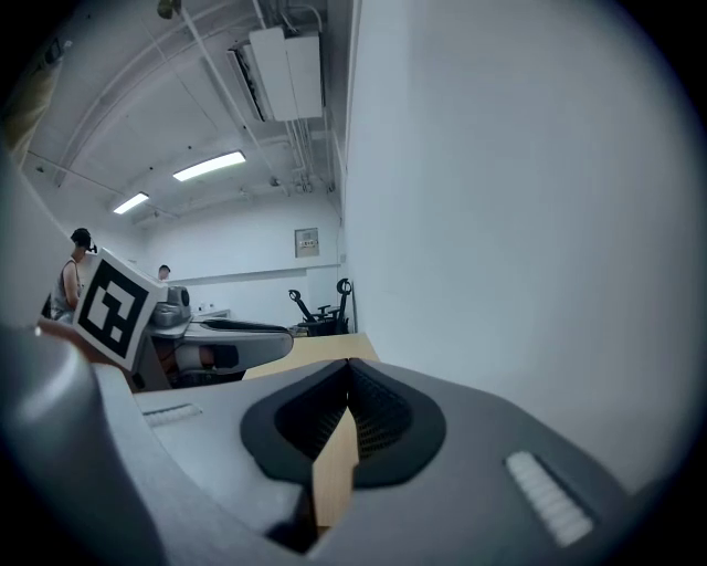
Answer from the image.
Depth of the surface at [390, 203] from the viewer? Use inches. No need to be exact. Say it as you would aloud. sixteen inches
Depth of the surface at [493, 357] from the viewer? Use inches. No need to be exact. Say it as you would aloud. five inches
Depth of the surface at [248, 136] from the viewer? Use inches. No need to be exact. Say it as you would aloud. sixty-seven inches
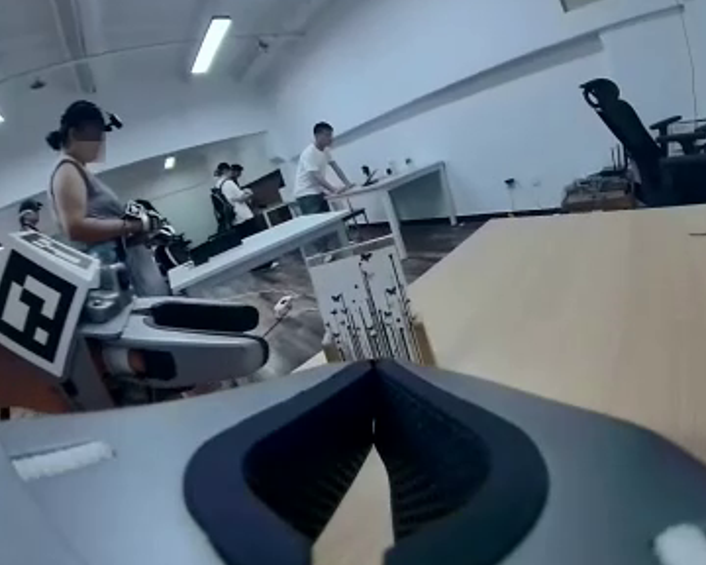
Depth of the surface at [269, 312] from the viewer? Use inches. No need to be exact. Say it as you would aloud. one hundred three inches
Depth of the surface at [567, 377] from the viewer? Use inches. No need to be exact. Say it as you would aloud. eight inches
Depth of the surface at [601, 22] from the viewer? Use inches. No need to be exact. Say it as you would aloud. forty-four inches
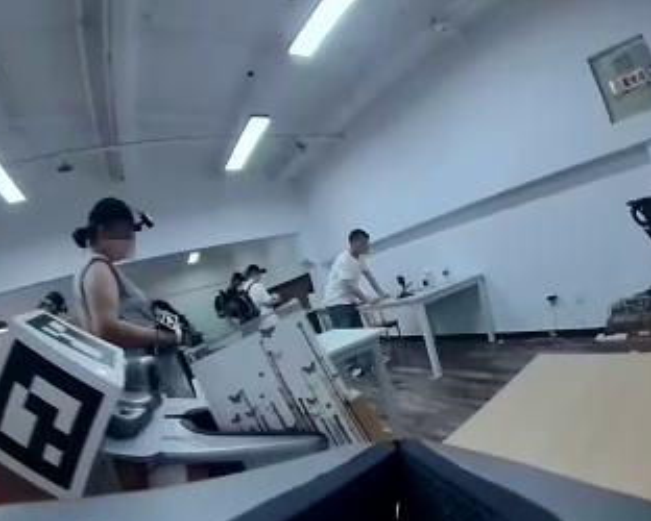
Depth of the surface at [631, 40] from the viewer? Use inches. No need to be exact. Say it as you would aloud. fifty-one inches
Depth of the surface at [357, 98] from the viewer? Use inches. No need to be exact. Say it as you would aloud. one hundred thirty-eight inches
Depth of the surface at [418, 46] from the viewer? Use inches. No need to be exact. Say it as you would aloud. one hundred six inches
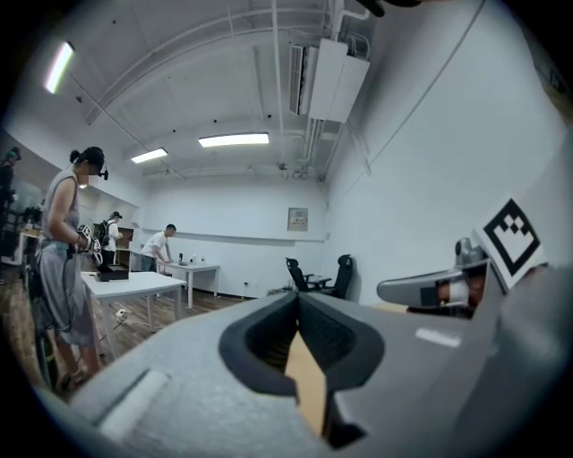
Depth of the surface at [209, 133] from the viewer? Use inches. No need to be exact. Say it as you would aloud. eighty-three inches
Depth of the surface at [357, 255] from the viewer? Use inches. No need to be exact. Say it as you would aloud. sixty-two inches
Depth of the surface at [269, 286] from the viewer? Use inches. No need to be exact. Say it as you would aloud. one hundred ten inches
